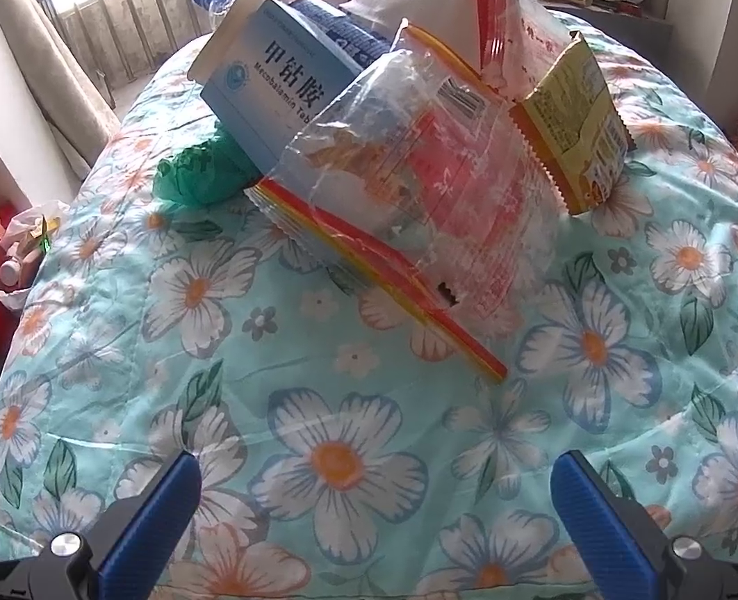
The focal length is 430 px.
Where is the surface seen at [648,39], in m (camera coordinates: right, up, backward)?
(0.838, 0.818, -0.910)

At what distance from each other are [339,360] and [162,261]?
131mm

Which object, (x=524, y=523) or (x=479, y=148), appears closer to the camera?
(x=524, y=523)

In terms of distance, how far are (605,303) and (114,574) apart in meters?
0.220

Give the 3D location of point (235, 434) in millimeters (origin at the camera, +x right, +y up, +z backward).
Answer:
(-57, -56, -169)

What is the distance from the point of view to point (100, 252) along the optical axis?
0.248 meters

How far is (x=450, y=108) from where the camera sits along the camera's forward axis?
0.572 feet

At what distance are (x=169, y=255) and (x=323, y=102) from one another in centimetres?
12.8

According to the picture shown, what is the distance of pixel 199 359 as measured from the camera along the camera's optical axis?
0.192m

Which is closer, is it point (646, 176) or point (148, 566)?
point (148, 566)

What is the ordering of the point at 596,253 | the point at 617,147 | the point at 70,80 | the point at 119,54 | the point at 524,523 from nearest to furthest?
the point at 524,523
the point at 596,253
the point at 617,147
the point at 70,80
the point at 119,54

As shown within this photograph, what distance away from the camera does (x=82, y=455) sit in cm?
16.7

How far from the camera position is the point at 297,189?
157 mm

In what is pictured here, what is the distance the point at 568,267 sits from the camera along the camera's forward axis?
0.206 meters

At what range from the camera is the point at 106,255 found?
0.245 m

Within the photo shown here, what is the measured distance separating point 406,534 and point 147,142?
36.7 centimetres

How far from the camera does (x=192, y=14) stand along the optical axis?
175.1cm

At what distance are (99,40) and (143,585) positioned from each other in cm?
262.5

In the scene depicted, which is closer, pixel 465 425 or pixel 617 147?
pixel 465 425

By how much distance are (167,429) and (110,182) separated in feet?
0.775

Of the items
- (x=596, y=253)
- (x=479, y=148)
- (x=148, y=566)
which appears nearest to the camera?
(x=148, y=566)

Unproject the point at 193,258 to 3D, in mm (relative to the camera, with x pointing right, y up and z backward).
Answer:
(-101, 25, -231)

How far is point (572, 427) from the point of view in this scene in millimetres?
160
